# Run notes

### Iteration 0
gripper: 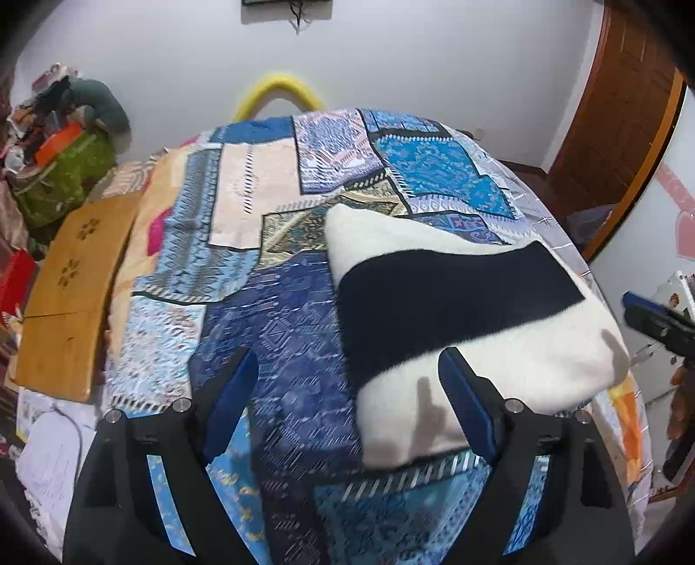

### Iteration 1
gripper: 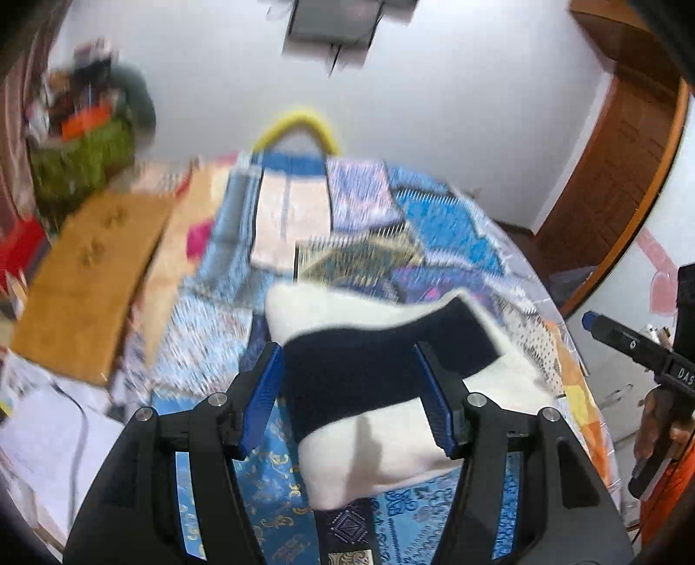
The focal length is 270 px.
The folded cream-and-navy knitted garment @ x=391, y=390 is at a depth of 201 mm.
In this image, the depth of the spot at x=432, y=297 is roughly 390 mm.
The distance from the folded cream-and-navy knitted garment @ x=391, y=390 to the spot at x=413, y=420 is 33 mm.
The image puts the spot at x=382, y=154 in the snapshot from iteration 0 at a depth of 511 mm.
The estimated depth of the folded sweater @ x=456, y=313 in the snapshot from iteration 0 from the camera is 164 mm.
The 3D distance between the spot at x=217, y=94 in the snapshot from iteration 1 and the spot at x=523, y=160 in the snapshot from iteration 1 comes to 2070 mm.
